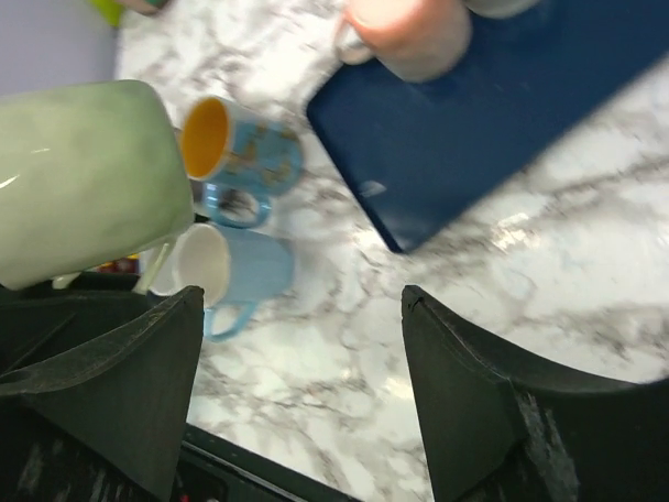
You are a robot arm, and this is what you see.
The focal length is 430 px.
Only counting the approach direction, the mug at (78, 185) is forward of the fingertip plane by 0.052 m.
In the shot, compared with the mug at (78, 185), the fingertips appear lower.
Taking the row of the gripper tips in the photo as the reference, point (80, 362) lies below it.
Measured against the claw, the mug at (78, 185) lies left.
